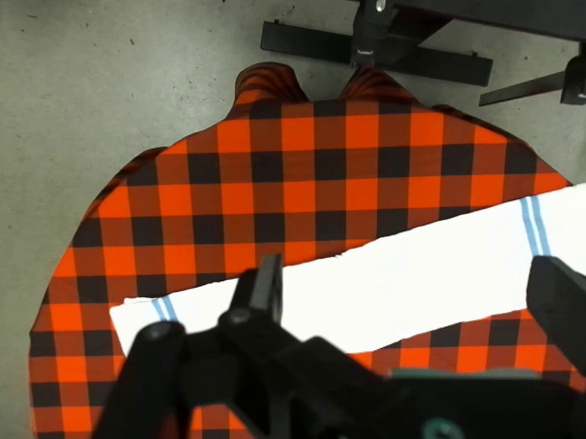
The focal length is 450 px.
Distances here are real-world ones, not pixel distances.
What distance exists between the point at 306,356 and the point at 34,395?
73.4cm

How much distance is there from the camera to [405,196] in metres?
0.58

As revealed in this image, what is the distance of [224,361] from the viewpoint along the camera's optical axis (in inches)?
4.40

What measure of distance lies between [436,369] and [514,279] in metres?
0.17

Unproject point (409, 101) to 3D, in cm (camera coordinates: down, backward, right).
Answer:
(-15.5, -57.8, 15.3)

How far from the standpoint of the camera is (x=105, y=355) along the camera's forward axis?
65.7 centimetres

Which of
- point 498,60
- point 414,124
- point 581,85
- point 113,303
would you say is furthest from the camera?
point 498,60

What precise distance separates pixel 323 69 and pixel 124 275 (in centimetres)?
95.2

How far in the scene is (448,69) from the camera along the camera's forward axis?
1247 mm

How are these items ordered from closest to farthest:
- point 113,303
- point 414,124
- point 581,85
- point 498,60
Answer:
point 581,85
point 414,124
point 113,303
point 498,60

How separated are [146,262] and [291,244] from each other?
0.657 feet

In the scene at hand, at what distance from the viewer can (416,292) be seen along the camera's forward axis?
23.74 inches

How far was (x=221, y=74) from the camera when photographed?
1360 mm

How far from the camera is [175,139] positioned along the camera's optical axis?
1.42 meters

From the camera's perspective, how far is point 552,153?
4.311ft

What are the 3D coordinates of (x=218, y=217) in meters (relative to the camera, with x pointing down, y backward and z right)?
(-0.003, -0.605, -0.098)

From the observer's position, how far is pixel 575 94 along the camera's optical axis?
39.4 centimetres

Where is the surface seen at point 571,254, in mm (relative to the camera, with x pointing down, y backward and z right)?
(47, -579, 372)

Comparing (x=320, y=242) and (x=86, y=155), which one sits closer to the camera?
(x=320, y=242)

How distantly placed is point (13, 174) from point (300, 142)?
4.063 ft

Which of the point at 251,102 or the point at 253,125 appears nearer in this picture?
the point at 253,125

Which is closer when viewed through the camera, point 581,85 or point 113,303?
point 581,85

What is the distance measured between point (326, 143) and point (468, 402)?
506 mm
